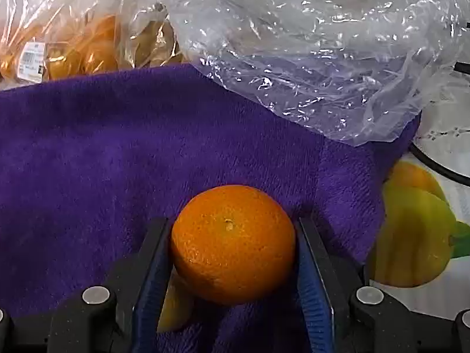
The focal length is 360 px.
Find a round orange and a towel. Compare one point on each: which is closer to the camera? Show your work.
Round orange: pixel (233, 247), depth ~ 10.2 cm
Towel: pixel (35, 187), depth ~ 20.2 cm
Compare the depths: 10.2 < 20.2
Answer: round orange
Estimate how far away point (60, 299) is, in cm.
14.2
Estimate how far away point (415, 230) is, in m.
0.139
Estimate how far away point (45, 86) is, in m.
0.226
